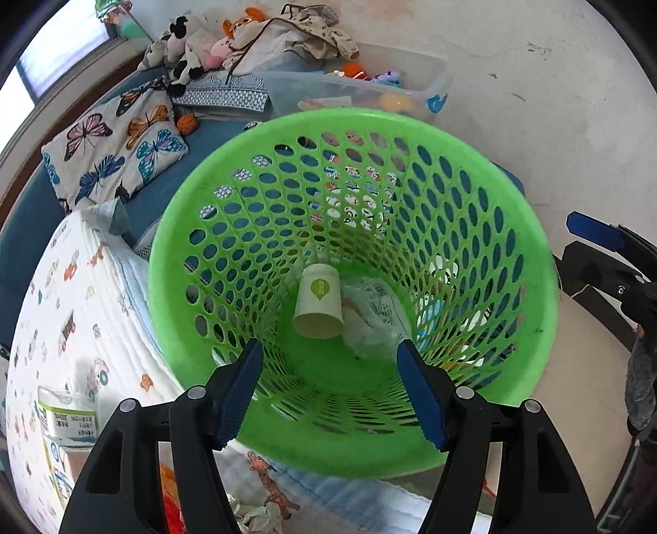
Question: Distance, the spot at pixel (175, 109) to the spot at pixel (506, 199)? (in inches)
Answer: 46.0 inches

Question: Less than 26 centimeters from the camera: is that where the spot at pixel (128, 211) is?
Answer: nope

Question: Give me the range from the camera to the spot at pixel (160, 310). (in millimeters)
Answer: 114 millimeters

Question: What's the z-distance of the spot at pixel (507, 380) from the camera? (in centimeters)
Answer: 9.9 centimeters

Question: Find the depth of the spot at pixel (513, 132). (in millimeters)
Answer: 478 millimeters

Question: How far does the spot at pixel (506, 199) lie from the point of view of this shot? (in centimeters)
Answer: 15.6 centimeters

